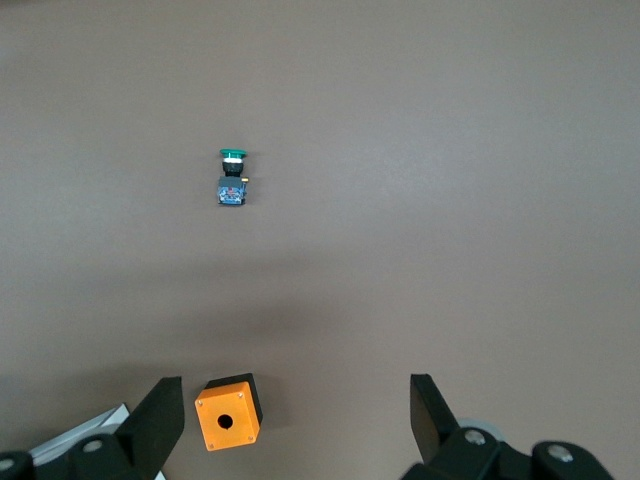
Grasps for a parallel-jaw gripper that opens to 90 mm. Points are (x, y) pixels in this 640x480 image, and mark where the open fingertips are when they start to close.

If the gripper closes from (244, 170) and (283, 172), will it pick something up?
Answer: No

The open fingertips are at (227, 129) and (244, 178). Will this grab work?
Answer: No

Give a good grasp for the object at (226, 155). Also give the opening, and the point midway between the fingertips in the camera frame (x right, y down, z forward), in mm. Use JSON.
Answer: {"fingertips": [[217, 175], [255, 179]], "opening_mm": 57, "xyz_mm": [-126, -94, 568]}

